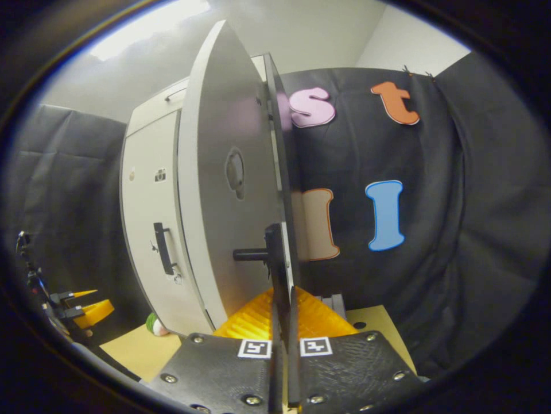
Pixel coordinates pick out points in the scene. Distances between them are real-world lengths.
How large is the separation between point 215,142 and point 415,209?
64.5 centimetres

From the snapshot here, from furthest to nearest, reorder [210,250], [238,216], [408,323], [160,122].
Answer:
1. [408,323]
2. [160,122]
3. [238,216]
4. [210,250]

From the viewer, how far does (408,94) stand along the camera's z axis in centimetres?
45.4

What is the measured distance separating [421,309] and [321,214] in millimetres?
697

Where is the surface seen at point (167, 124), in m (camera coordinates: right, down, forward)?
(-0.279, -0.241, 0.371)

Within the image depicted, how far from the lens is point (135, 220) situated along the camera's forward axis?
0.408 metres

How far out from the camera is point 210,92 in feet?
0.337

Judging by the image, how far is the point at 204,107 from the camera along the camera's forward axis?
97mm

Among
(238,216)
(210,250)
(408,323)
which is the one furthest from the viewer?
(408,323)

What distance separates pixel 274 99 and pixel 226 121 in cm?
25.0

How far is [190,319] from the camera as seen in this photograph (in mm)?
397

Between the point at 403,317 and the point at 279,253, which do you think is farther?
the point at 403,317

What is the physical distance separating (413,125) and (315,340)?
0.750 metres

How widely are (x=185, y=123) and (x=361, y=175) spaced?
1.890 ft

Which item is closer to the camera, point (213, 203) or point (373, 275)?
point (213, 203)

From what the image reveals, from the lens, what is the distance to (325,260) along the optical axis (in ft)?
2.044

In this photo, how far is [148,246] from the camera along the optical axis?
404 millimetres

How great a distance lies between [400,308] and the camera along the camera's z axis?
1.754ft

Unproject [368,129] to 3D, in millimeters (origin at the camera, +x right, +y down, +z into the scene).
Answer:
(317, -306, 528)

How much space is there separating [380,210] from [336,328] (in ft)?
1.865

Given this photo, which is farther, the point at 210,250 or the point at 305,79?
the point at 305,79

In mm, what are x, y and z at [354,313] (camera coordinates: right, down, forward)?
(344, 533, 632)

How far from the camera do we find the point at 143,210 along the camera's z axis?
1.308ft
